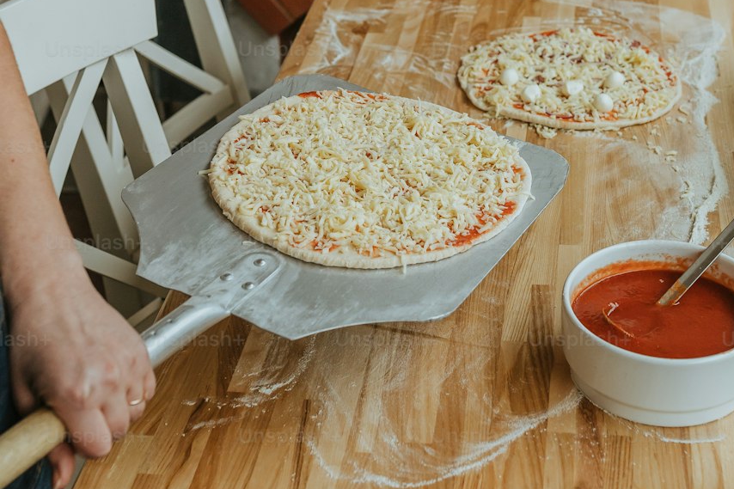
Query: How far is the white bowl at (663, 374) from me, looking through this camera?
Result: Approx. 55.4in
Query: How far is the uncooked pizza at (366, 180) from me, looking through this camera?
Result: Approx. 65.8in
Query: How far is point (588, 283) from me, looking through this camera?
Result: Approx. 59.5in
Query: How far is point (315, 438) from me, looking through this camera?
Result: Approx. 57.3in
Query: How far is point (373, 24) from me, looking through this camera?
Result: Approx. 84.7in
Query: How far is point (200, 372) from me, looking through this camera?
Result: Approx. 60.2in
